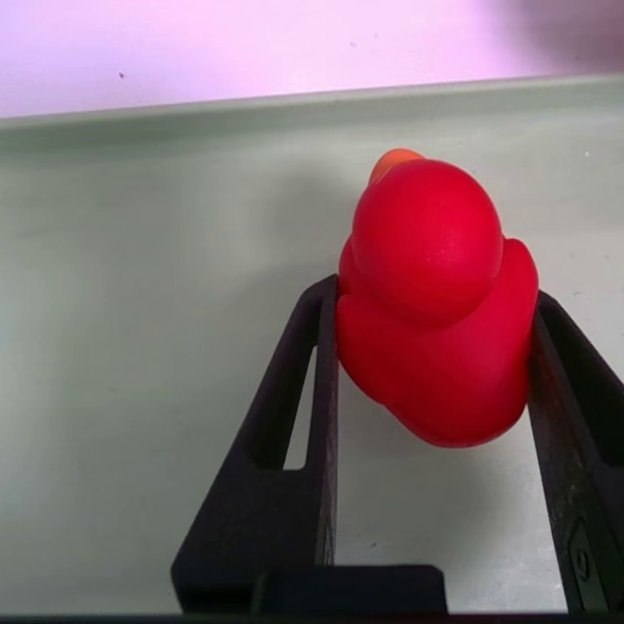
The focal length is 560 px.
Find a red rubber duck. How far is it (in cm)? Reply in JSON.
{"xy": [437, 278], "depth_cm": 11.0}
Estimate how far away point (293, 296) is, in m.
0.154
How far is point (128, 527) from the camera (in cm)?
14.2
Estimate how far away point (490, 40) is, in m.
0.171
